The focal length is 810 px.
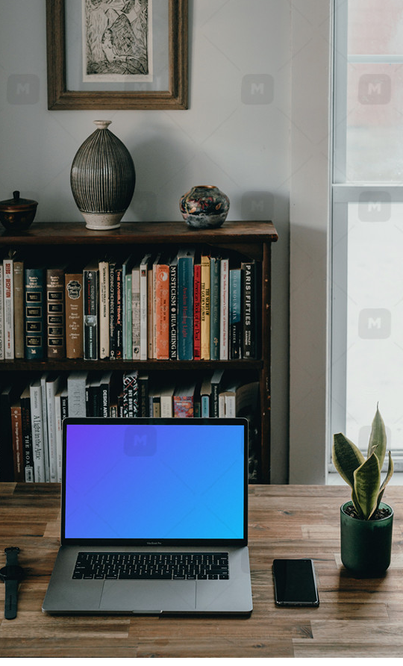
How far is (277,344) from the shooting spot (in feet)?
9.63

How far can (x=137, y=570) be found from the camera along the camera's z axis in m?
1.61

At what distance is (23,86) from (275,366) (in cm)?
133

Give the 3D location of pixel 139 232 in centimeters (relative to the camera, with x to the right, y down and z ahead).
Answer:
(-20, -32, 257)

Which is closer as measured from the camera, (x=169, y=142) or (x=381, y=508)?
(x=381, y=508)

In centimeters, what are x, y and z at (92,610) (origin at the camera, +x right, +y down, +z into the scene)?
(-20, 51, 150)

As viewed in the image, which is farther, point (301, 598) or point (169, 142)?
point (169, 142)

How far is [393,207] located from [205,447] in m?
1.62

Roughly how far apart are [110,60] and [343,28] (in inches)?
33.0

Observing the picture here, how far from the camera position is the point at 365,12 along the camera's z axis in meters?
2.84

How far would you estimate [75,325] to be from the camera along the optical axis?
2.62m

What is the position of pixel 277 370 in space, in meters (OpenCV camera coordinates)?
(0.28, 0.14, 2.94)

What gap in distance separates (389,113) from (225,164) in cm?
64

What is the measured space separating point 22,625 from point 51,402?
1263 millimetres

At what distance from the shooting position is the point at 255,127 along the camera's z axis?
280 cm

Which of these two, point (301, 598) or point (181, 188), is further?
point (181, 188)

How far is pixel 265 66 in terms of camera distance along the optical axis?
2.75 m

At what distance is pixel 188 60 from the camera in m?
2.75

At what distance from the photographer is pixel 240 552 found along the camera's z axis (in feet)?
5.46

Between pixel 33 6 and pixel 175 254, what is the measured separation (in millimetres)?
974

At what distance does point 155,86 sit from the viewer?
277 cm
